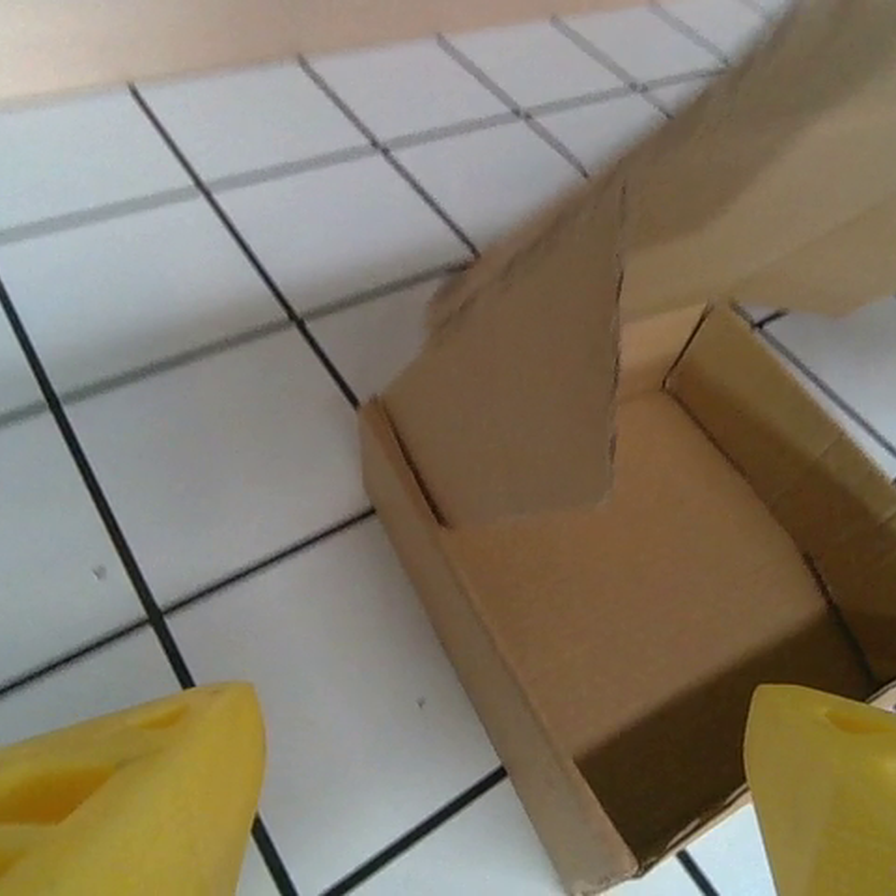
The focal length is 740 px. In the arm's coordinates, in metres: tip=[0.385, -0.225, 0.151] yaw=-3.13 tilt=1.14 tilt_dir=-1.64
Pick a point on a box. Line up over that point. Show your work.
Box: pixel (639, 532)
Spot straight below the gripper: (409, 888)
Error right in the picture: about 0.078 m
Error up in the picture: about 0.121 m
Picture right, in the arm's axes = (cos(yaw), sin(yaw)) = (cos(-3.13), sin(-3.13)) = (-1.000, -0.012)
Picture up, in the arm's axes = (-sin(yaw), cos(yaw)) = (0.012, -1.000)
Move = error right * picture right + error up * picture up = 0.078 * (-1.000, -0.012) + 0.121 * (0.012, -1.000) = (-0.077, -0.122) m
Target = tip + move = (0.385, -0.225) + (-0.077, -0.122) = (0.308, -0.347) m
Distance to move = sqrt((-0.077)^2 + (-0.122)^2) = 0.144 m
Already lined up (within 0.02 m)? 0.144 >= 0.02, so no
